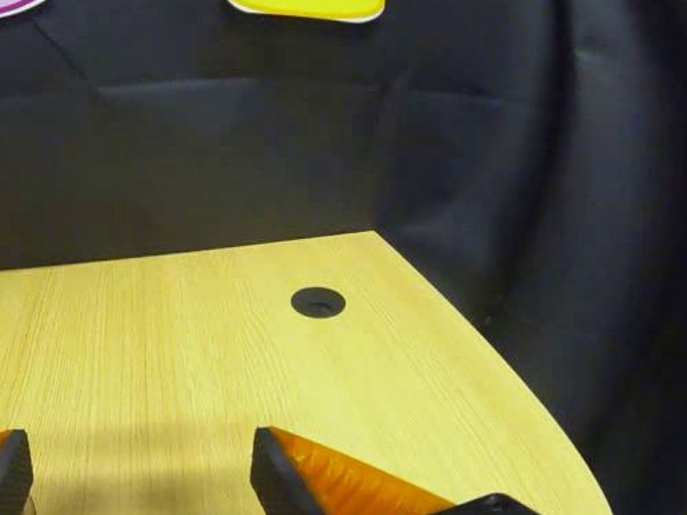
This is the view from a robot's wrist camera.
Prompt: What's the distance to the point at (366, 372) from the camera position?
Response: 367 millimeters.

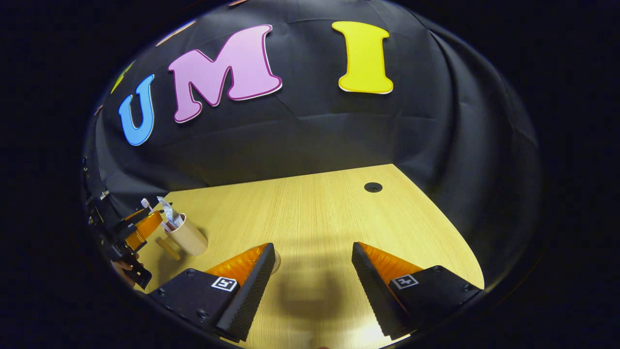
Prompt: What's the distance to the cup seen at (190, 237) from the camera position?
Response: 249 millimeters.

